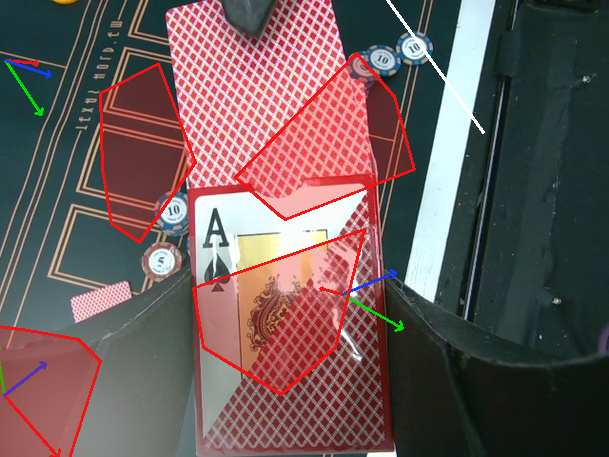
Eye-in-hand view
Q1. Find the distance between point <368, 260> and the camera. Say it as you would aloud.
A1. Twelve centimetres.

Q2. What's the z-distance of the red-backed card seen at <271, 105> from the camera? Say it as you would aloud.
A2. Thirteen centimetres.

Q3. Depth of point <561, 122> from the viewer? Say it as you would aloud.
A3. Thirty-nine centimetres.

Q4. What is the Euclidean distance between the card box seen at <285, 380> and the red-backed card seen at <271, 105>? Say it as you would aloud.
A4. Nine centimetres.

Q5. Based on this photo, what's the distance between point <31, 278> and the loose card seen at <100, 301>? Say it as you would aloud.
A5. Eight centimetres.

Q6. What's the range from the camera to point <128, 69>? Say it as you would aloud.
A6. Forty-one centimetres.

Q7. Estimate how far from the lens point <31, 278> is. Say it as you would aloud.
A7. Thirty-eight centimetres.

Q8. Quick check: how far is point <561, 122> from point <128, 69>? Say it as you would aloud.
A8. Forty-seven centimetres.

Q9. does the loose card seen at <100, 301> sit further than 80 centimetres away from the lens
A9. No.

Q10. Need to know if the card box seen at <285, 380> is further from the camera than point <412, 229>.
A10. No.

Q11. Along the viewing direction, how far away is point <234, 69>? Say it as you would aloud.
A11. Thirteen centimetres.

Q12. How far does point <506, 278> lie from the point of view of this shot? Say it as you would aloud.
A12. Thirty-eight centimetres.

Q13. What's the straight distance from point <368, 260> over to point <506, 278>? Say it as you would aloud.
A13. Thirty-two centimetres.

